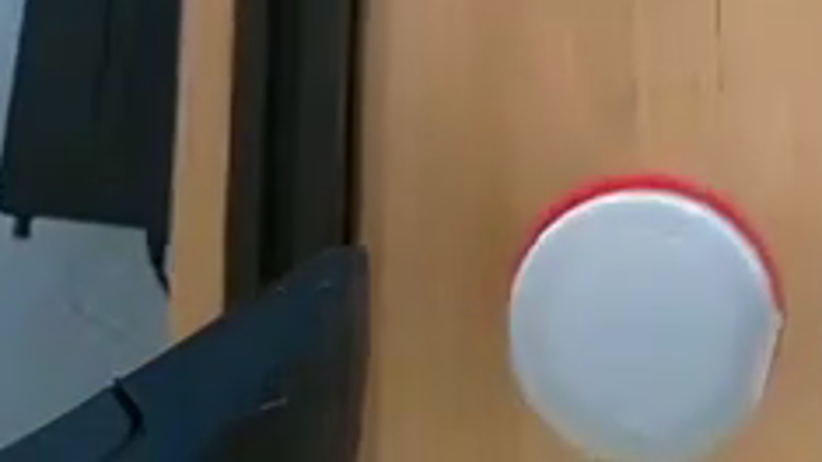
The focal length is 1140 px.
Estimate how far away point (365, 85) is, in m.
0.22
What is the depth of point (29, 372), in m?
1.10
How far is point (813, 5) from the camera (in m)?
0.21
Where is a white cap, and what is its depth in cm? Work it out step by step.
Pixel: (641, 320)
Opposite edges: (608, 460), (677, 185)
Size in the image = √((677 - 608)² + (460 - 185)²) = 284 px
True size ≈ 2.8 cm
Distance = focal length · true size / size in the image = 1140 · 2.8 / 284 = 11.2 cm
